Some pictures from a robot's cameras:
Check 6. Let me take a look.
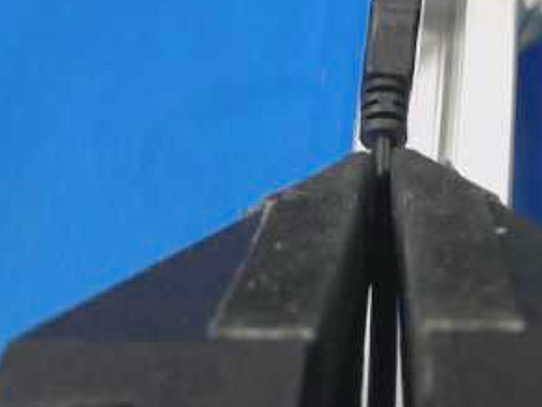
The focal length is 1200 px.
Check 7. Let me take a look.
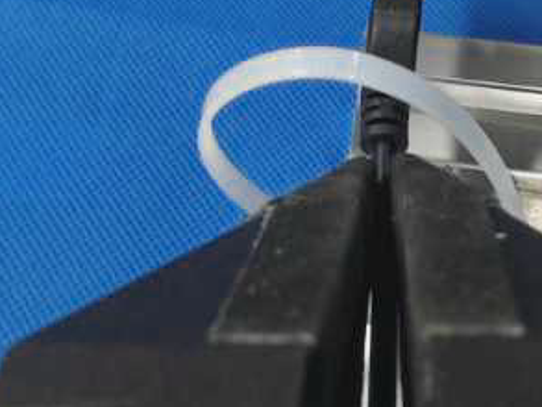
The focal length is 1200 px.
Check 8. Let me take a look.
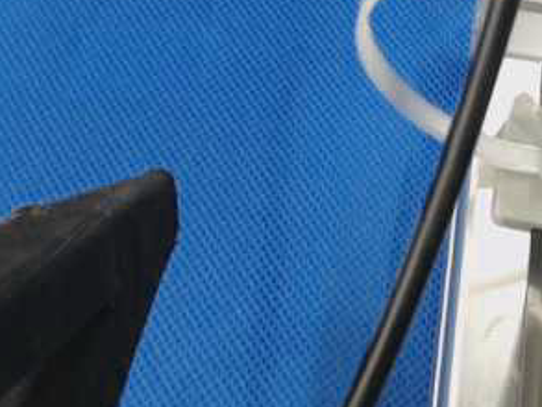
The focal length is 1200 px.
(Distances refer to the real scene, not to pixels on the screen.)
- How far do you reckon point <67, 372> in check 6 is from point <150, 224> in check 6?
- ~14.6 centimeters
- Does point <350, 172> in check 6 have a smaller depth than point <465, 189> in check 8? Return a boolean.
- true
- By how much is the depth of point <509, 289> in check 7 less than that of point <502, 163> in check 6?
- 11.0 centimeters
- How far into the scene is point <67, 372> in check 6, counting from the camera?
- ~9.0 centimeters
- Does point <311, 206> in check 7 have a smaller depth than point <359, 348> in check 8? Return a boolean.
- true
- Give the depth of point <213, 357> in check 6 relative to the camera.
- ~9.3 centimeters
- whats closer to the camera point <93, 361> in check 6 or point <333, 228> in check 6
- point <93, 361> in check 6
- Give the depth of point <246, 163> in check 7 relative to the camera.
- ~22.4 centimeters
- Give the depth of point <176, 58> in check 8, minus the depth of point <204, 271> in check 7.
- 10.9 centimeters
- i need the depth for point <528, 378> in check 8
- ~17.0 centimeters
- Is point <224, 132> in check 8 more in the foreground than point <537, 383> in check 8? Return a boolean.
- false
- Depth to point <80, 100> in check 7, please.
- ~23.4 centimeters
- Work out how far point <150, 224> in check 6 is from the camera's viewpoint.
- ~23.6 centimeters
